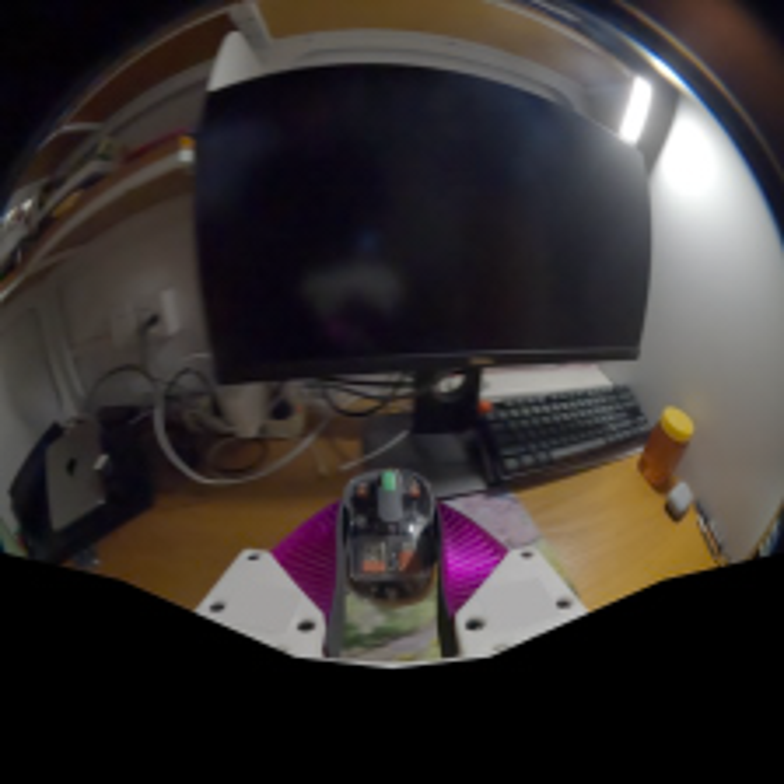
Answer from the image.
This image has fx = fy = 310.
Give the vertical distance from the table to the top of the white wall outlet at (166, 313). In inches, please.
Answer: 9.6
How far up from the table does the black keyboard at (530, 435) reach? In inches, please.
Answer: 2.8
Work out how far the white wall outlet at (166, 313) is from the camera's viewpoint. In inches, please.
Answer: 17.2
